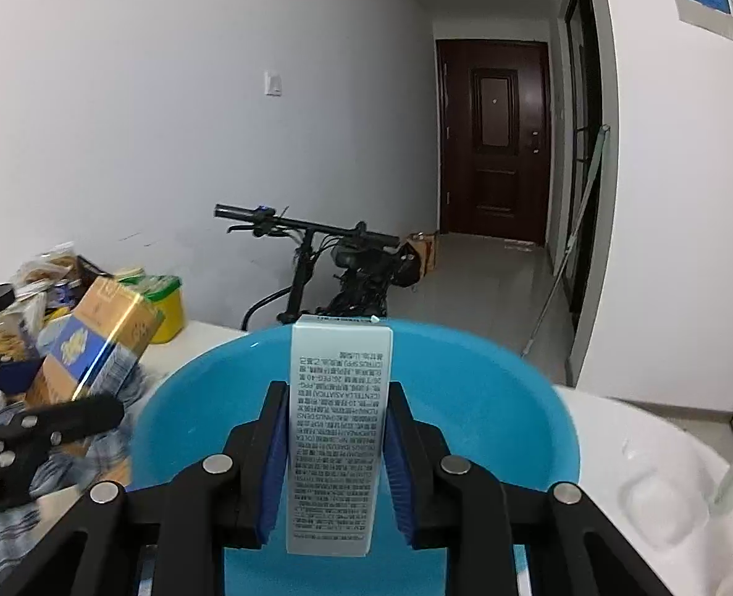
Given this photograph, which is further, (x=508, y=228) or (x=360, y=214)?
(x=508, y=228)

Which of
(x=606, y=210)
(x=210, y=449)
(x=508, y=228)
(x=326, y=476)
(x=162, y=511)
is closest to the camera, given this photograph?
(x=162, y=511)

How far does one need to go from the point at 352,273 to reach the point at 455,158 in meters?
2.899

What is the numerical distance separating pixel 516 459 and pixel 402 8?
3.234 m

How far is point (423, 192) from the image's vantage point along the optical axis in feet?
11.182

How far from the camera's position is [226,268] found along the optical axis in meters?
1.204

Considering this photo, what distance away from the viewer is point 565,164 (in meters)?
2.663

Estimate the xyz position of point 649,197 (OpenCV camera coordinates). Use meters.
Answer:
(1.038, -0.356, 1.062)

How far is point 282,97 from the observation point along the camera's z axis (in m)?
1.315

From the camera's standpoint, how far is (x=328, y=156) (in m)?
1.718

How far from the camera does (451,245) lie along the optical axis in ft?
12.685

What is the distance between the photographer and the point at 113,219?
2.525 feet

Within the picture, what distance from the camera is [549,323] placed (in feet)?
7.541

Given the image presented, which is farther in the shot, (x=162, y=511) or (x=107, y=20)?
(x=107, y=20)

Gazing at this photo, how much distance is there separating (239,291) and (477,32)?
12.143 feet

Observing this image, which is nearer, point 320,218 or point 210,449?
point 210,449

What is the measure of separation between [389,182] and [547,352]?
1.500 m

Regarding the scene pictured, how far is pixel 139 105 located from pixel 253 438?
101.8cm

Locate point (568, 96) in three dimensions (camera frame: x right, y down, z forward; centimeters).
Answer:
(163.7, -156.9, 238.7)

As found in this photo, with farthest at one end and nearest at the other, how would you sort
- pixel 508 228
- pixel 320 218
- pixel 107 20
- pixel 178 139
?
pixel 508 228 > pixel 320 218 > pixel 178 139 > pixel 107 20

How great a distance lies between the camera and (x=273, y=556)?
0.797 ft

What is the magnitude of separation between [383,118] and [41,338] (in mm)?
2322

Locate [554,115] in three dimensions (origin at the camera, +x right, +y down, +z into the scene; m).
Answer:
(1.908, -1.788, 3.133)
